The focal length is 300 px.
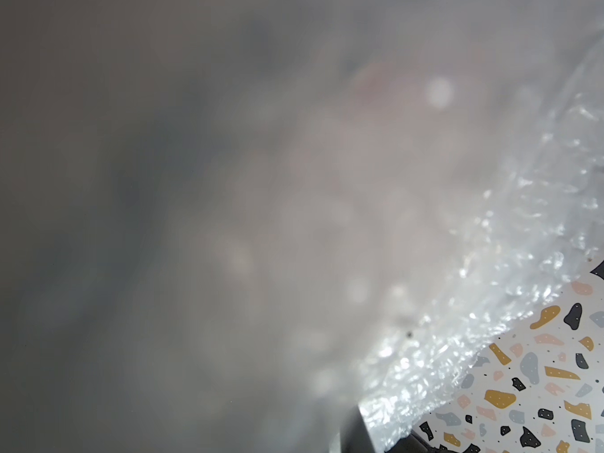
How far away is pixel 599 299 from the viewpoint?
48.8cm

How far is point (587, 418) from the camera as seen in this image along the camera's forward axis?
0.520 m

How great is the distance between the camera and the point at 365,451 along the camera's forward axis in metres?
0.067

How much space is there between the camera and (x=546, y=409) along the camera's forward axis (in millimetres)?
564

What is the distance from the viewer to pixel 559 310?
52.9 centimetres

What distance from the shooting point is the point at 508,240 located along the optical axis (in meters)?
0.065

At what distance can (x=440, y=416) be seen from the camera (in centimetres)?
72.4

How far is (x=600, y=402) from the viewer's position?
1.653 feet
